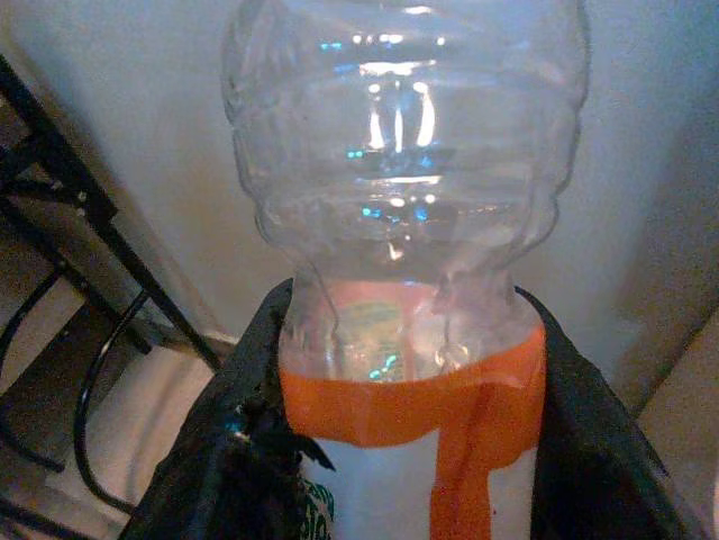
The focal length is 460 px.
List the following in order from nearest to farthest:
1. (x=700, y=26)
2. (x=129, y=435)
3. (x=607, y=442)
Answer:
1. (x=607, y=442)
2. (x=700, y=26)
3. (x=129, y=435)

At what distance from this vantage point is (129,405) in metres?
0.95

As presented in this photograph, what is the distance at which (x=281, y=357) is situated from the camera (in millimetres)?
67

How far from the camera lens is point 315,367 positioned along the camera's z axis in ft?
0.21

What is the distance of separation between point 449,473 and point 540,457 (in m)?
0.01

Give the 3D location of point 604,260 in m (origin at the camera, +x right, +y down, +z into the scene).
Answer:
(0.254, -0.006, 0.467)

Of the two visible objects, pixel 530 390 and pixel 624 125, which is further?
pixel 624 125

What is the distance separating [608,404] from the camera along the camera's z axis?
0.06 meters

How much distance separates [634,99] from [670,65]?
3.0cm

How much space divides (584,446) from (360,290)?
0.04 meters

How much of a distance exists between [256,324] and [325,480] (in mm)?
27

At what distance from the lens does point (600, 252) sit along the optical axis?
46.1 cm

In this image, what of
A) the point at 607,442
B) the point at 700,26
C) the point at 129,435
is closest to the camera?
the point at 607,442

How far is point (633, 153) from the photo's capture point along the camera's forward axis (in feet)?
1.21

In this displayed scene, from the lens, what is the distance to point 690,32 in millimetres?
298

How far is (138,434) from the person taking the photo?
0.89m

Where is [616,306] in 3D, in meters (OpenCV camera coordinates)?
(0.291, 0.045, 0.510)

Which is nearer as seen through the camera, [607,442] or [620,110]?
[607,442]

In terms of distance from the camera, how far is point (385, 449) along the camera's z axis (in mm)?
58

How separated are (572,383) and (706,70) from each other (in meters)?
0.36

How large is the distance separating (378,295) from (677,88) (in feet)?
1.20

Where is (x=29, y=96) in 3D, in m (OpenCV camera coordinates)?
(-0.367, -0.189, 0.502)

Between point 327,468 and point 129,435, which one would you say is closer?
point 327,468
